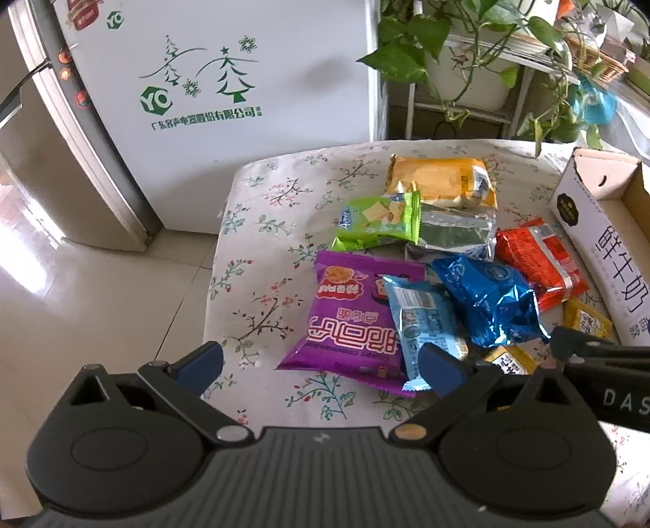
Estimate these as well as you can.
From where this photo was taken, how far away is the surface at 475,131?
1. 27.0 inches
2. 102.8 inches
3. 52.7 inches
1
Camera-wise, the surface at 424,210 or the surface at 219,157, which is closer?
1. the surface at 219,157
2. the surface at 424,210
2
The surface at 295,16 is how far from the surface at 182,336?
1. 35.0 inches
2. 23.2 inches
2
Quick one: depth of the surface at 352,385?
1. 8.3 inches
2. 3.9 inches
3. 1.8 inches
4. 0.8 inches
1
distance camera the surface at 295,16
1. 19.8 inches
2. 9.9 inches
2
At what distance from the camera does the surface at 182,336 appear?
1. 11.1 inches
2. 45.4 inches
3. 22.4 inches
3
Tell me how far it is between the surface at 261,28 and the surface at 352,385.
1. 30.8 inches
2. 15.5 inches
2
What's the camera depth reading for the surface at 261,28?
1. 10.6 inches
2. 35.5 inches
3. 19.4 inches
1
